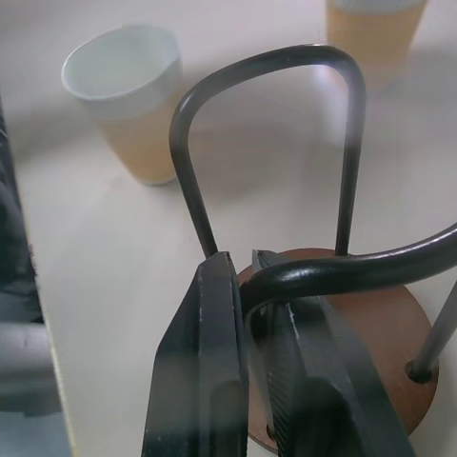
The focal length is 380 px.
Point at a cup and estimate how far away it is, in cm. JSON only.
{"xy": [133, 92], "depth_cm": 21.2}
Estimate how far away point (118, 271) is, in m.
0.245
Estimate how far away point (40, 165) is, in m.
0.309
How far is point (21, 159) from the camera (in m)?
0.315
